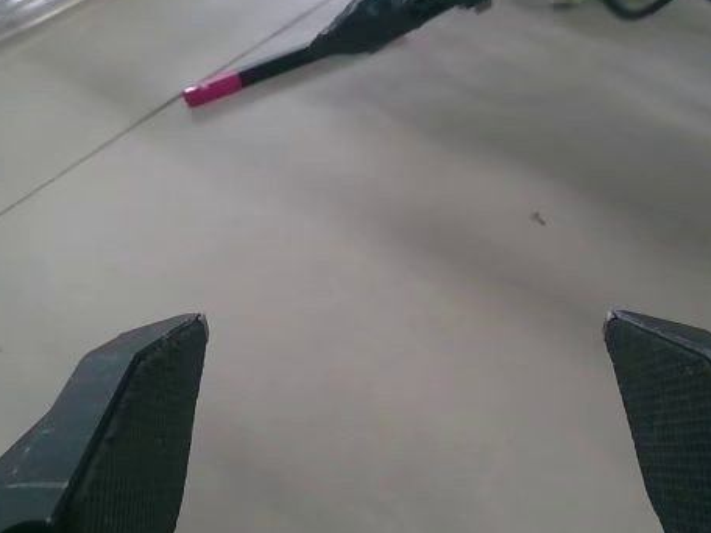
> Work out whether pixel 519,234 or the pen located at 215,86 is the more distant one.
the pen located at 215,86
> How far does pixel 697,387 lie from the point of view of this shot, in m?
0.074 meters
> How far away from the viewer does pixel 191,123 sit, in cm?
32.9 centimeters
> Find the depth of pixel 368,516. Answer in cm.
18.6 centimeters
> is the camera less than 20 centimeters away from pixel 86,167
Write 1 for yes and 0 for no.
0
